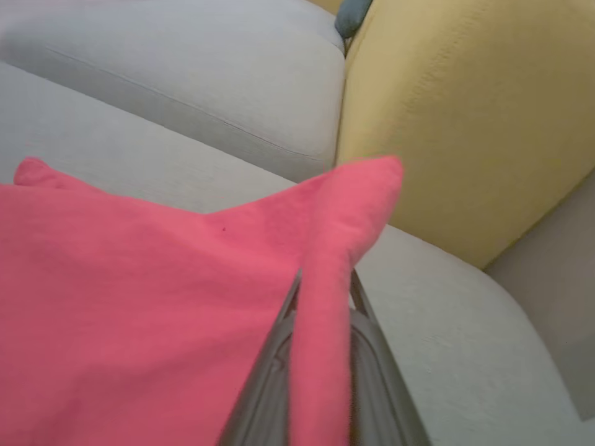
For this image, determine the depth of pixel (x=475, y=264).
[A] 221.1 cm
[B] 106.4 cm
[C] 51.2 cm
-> C
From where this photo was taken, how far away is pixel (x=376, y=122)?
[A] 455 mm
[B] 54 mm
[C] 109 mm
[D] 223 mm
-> A
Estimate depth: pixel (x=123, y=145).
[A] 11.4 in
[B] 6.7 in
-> A
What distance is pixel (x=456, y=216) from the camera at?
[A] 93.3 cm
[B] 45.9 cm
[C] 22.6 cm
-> B
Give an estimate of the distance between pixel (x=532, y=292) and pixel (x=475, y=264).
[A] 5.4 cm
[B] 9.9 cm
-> B
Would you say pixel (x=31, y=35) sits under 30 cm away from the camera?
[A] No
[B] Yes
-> A
